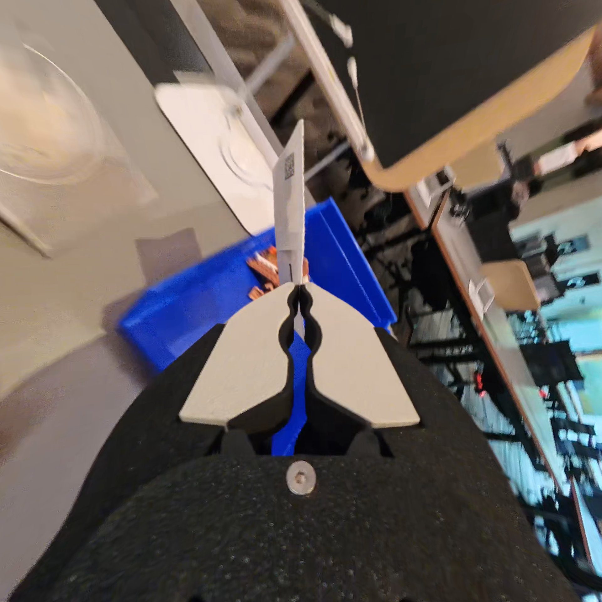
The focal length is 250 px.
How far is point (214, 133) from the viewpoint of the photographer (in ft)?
1.213

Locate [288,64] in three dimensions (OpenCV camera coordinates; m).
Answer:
(-0.113, -2.094, 2.238)

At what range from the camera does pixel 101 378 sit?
0.220 m

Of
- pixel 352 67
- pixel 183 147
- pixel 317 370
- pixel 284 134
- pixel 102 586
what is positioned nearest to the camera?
pixel 102 586

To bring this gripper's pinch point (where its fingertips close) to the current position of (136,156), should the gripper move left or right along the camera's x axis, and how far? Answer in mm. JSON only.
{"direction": "left", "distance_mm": 187}

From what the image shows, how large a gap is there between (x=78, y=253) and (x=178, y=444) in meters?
0.257

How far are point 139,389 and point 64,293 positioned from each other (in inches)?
4.14

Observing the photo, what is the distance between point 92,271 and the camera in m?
0.235

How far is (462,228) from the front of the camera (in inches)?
72.97

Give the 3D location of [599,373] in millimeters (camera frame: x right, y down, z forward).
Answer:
(5531, 1344, 4677)

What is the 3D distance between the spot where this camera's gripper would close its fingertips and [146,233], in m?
0.223

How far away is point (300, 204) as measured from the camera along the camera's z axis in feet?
0.423

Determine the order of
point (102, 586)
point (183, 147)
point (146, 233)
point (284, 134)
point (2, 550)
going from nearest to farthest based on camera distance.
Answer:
1. point (102, 586)
2. point (2, 550)
3. point (146, 233)
4. point (183, 147)
5. point (284, 134)

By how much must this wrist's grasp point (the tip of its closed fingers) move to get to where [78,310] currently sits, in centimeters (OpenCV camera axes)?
(-19.4, 1.6, 7.7)

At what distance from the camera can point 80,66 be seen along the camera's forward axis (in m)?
0.271

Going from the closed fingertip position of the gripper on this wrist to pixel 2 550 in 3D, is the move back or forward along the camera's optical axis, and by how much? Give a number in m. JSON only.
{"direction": "forward", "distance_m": 0.020}

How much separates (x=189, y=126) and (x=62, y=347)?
12.22 inches

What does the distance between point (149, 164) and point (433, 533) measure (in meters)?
0.380

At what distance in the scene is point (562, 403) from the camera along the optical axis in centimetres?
403.0

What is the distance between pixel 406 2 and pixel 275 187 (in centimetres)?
29.5

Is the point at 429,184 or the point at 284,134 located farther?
the point at 284,134

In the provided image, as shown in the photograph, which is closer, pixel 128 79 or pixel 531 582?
pixel 531 582

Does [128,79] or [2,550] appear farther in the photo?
[128,79]

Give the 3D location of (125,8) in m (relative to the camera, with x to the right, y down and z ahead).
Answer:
(-0.225, -0.376, 0.324)

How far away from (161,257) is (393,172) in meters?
0.318

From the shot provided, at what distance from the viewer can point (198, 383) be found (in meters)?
0.073

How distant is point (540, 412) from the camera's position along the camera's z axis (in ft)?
7.149
